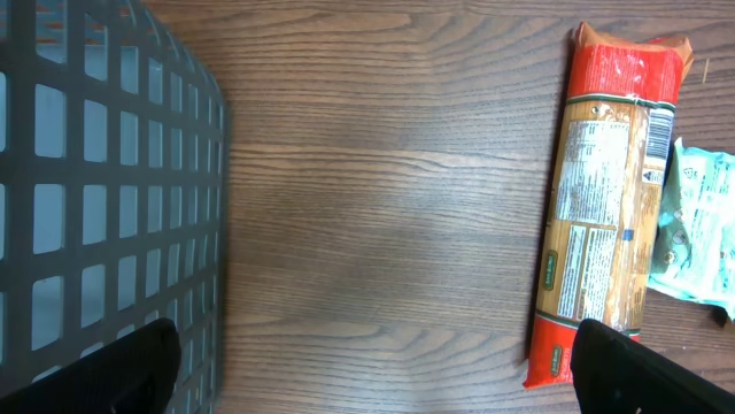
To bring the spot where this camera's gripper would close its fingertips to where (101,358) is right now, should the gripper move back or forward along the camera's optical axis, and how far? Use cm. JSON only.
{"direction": "back", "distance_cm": 2.4}

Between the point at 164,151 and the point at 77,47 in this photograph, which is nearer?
the point at 77,47

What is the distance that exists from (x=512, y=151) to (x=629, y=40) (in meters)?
0.14

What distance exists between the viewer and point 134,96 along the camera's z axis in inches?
7.55

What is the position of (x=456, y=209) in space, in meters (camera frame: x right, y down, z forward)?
(0.079, 0.001, 0.336)

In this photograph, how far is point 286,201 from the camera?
34.9 cm

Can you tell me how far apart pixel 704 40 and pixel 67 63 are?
0.45m

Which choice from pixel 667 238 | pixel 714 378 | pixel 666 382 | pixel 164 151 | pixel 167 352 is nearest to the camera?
pixel 666 382

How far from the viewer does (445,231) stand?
1.109ft

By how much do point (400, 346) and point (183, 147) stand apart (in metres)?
0.25

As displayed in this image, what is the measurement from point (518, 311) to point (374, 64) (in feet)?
0.84

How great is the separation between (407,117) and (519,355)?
0.782 feet

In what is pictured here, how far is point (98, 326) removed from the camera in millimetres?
170

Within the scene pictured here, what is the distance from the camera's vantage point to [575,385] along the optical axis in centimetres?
8.7

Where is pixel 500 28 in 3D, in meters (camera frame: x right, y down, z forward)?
(0.116, -0.159, 0.327)

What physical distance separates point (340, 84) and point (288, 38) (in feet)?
0.21

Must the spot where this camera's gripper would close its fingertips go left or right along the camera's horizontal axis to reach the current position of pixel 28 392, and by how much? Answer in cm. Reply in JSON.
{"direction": "left", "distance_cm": 5.4}

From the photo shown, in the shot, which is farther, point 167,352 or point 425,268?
point 425,268

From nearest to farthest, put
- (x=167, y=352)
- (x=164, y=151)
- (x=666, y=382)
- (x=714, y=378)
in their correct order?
(x=666, y=382)
(x=167, y=352)
(x=164, y=151)
(x=714, y=378)

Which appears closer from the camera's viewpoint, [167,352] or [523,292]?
[167,352]

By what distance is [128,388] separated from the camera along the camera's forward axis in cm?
7.7

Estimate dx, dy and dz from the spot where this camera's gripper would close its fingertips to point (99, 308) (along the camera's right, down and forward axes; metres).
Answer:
(-0.123, 0.013, 0.075)

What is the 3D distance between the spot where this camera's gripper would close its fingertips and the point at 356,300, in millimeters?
258

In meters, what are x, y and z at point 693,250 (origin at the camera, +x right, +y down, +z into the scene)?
(0.256, 0.033, 0.292)

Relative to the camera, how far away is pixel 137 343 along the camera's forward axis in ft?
0.26

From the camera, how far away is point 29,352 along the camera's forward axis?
0.440ft

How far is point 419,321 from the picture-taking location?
0.34 metres
